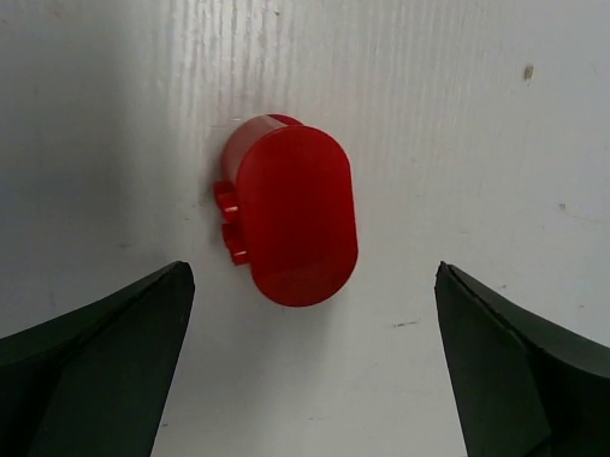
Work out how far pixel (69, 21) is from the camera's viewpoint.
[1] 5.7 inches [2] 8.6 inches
[1]

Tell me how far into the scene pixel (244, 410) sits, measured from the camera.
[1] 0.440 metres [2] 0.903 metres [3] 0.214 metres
[3]

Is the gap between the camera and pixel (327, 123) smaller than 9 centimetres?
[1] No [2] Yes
[1]

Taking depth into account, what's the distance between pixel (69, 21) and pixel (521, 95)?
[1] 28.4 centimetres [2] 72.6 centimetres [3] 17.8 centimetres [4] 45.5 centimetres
[3]

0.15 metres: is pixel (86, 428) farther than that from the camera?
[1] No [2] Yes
[1]

